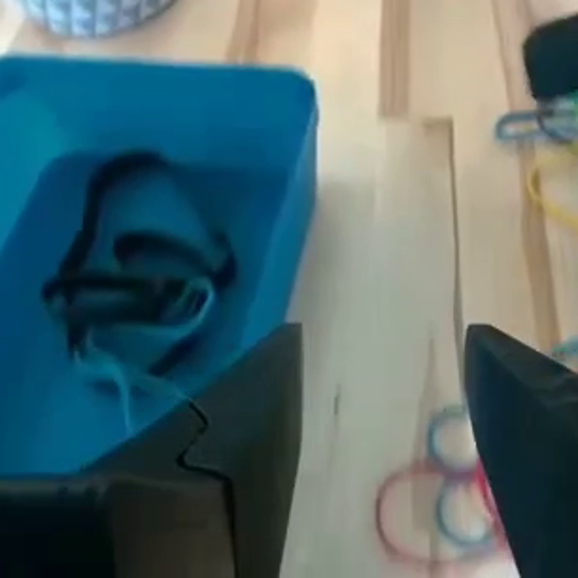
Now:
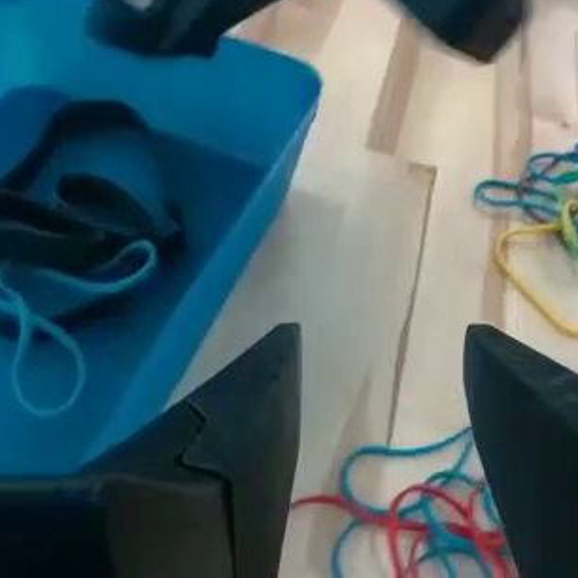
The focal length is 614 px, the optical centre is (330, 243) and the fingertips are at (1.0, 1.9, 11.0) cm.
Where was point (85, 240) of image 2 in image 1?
[150, 295]
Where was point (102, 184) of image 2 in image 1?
[150, 235]
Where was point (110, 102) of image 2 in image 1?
[134, 153]
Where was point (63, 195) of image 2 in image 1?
[120, 256]
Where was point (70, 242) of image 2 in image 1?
[138, 301]
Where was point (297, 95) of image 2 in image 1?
[296, 103]
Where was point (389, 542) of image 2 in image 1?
[482, 495]
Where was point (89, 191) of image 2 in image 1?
[141, 244]
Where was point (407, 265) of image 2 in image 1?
[444, 225]
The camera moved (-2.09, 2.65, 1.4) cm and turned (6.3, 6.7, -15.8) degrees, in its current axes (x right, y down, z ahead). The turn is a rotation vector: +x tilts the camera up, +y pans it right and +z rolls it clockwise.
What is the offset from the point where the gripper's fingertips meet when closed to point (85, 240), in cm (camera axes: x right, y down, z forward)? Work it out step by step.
Same point in image 1: (150, 295)
Lens distortion: small
Without the rotation = (150, 295) rotated by (-6.3, -6.7, 15.8) degrees = (50, 302)
Disparity in y = 302 - 240 = 62 px
Pixels from centre = 302 - 243 = 59 px
Depth = (focal length × move down - pixels from centre × move ahead) / disparity = (614 × 2.65 - 59 × 1.4) / 62 = (1627.1 - 82.6) / 62 = 1544.5 / 62 = 24.9 cm
Right of the camera = (x - centre x) × depth / focal length = (85 - 330) × 24.9 / 614 = -9.9 cm
Down from the camera = (y - centre y) × depth / focal length = (240 - 243) × 24.9 / 614 = -0.1 cm
From the fingertips = (right, down, depth) - fingertips = (-9.9, -0.1, 24.9) - (1.0, 1.9, 11.0) = (-10.9, -2.0, 13.9) cm
Is that point where the fingertips would close? no
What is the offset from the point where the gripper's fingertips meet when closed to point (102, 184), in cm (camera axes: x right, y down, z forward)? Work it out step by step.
Same point in image 1: (150, 235)
Lens distortion: small
Without the rotation = (150, 235) rotated by (-6.3, -6.7, 15.8) degrees = (70, 242)
Disparity in y = 242 - 184 = 58 px
Pixels from centre = 242 - 243 = -1 px
Depth = (focal length × move down - pixels from centre × move ahead) / disparity = (614 × 2.65 - (-1) × 1.4) / 58 = (1627.1 - (-1.4)) / 58 = 1628.5 / 58 = 28.1 cm
Right of the camera = (x - centre x) × depth / focal length = (102 - 330) × 28.1 / 614 = -10.4 cm
Down from the camera = (y - centre y) × depth / focal length = (184 - 243) × 28.1 / 614 = -2.7 cm
From the fingertips = (right, down, depth) - fingertips = (-10.4, -2.7, 28.1) - (1.0, 1.9, 11.0) = (-11.4, -4.6, 17.1) cm
Is that point where the fingertips would close? no
